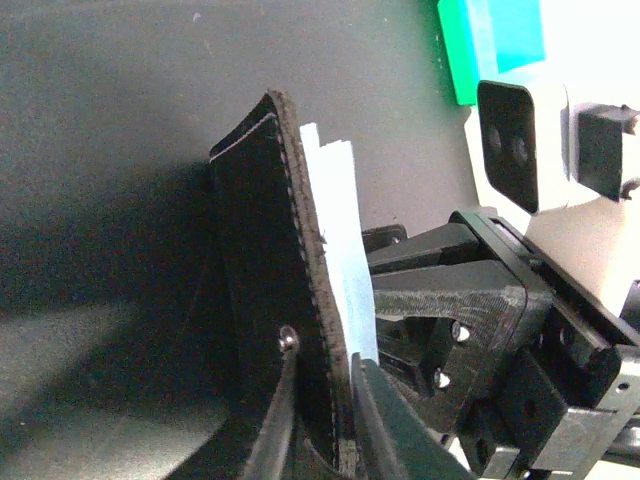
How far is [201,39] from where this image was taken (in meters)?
0.14

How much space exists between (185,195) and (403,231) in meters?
0.09

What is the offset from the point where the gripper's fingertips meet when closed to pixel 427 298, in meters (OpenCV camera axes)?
(0.033, -0.015, 0.030)

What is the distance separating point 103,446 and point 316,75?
0.18 meters

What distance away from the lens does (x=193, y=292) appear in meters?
0.13

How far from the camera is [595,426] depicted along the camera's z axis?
110 mm

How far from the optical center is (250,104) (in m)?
0.16

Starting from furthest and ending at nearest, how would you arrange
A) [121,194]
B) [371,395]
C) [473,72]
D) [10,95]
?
[473,72]
[121,194]
[10,95]
[371,395]

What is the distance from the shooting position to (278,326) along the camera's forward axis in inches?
3.87

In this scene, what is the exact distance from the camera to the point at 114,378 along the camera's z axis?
10.6cm

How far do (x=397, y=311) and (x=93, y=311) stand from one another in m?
0.09

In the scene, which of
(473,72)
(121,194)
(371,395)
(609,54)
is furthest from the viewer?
(609,54)

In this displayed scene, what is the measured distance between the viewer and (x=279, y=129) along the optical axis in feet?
0.27

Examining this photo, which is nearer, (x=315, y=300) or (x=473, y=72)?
(x=315, y=300)

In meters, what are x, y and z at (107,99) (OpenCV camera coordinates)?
(-0.061, -0.041, 0.110)

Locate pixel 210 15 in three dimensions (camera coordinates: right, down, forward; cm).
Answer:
(-4.1, -8.4, 14.3)

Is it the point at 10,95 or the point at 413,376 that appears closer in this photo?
the point at 10,95

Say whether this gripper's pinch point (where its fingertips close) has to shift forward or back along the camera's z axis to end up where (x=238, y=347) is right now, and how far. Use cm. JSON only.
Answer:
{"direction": "forward", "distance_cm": 4.1}

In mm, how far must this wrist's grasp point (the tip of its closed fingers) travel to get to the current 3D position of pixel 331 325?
23

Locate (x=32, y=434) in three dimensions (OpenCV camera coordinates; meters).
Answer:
(-0.067, 0.044, 0.090)

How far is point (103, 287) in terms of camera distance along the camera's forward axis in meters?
0.11

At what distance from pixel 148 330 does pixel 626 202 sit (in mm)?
147

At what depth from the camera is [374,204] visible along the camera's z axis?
0.785 ft

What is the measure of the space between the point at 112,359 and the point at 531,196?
135mm

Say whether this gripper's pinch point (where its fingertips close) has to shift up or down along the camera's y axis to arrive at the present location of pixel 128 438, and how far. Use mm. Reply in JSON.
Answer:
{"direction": "down", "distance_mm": 21}

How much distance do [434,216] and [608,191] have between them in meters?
0.22

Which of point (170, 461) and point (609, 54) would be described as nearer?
point (170, 461)
